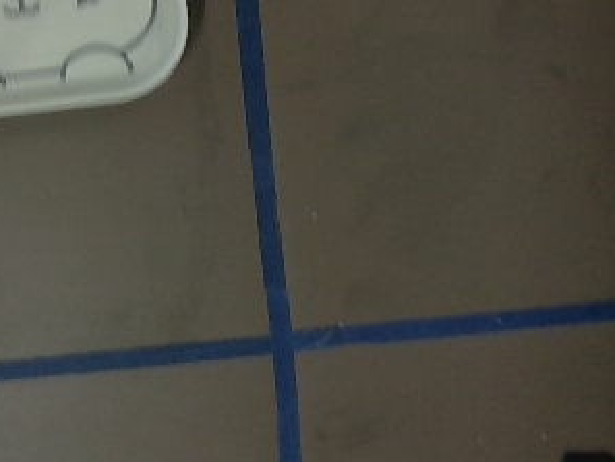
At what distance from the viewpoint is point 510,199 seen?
44.7cm

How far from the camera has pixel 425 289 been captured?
1.492 feet

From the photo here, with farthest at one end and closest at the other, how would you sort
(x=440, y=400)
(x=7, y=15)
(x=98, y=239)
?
(x=440, y=400)
(x=98, y=239)
(x=7, y=15)

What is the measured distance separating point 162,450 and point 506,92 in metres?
0.229

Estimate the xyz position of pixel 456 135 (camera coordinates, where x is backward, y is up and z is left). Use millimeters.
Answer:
(-436, 43, -66)

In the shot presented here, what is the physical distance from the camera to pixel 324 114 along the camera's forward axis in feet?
1.402

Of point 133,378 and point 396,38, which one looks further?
point 133,378

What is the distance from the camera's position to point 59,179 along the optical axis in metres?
0.423

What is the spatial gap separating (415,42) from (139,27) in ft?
0.394

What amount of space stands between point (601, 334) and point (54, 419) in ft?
0.841

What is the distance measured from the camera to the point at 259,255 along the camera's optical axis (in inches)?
17.42

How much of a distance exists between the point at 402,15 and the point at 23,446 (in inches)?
10.44

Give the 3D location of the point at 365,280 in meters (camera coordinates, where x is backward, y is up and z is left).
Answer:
(-0.451, -0.022, -0.026)

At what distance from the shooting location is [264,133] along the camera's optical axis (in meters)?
0.427

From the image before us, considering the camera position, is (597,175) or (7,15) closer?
(7,15)

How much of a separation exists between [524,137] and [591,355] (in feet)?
0.356

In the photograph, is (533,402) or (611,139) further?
(533,402)

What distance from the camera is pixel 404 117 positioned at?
431mm

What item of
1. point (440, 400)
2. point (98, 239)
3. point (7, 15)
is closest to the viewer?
point (7, 15)

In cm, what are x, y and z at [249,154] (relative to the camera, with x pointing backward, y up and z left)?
(-42.9, 3.4, 2.6)

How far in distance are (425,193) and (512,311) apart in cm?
7.0

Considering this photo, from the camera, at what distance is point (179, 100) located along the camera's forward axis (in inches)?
16.50

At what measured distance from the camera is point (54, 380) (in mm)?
449
